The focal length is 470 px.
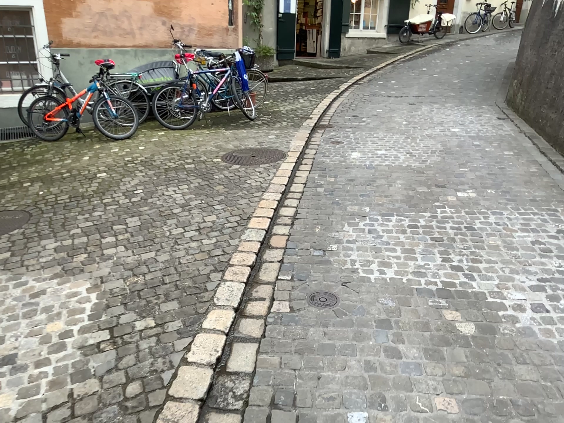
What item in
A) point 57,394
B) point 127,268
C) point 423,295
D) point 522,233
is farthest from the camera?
point 522,233

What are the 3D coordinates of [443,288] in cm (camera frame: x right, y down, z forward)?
(96, 45, 272)

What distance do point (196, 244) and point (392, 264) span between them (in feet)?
4.37

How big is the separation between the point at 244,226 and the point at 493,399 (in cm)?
206

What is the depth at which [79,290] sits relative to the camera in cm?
276

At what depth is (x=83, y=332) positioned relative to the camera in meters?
2.38

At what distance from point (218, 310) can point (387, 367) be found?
36.3 inches

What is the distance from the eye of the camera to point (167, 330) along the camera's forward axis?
235 cm

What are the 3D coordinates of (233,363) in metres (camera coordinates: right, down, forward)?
(-0.20, 0.70, 2.16)

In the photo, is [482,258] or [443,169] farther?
[443,169]

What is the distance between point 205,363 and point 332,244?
57.3 inches

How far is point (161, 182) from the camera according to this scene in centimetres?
459

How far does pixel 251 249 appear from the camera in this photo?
3207 millimetres

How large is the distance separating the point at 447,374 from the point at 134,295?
5.58 feet

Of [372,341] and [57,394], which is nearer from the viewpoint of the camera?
[57,394]

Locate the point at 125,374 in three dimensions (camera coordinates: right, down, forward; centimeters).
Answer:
(-67, 72, 206)

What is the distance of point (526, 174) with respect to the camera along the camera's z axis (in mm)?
4621

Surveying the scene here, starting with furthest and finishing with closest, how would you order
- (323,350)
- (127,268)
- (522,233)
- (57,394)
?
(522,233) > (127,268) > (323,350) > (57,394)

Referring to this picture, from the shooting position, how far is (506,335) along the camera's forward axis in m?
2.33

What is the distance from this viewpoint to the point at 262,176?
465 cm

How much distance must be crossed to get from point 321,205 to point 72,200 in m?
2.28

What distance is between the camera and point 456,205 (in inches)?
154

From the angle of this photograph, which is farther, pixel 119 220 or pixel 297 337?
pixel 119 220
